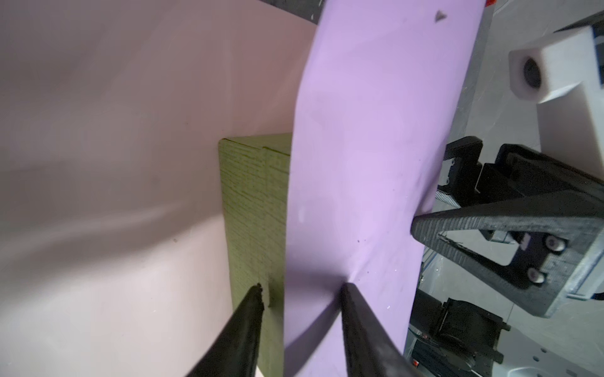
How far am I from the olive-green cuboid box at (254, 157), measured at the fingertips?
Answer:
~2.5 in
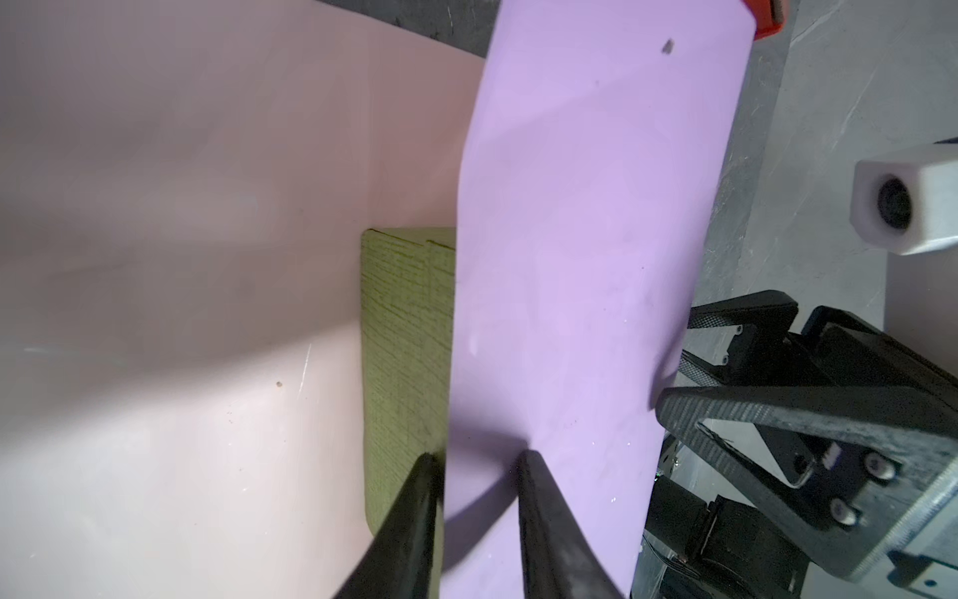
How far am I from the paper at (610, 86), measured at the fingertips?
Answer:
~3.8 in
